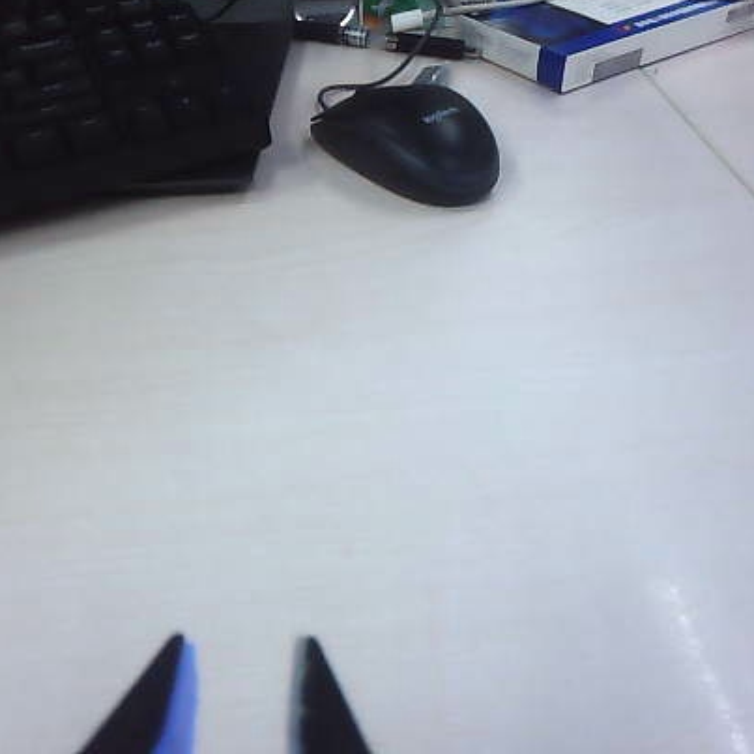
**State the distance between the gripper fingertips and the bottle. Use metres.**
This photo doesn't show any bottle.

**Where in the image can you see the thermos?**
I'd need a view that shows the thermos, and this one doesn't.

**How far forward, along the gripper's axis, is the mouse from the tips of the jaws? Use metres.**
0.314 m.

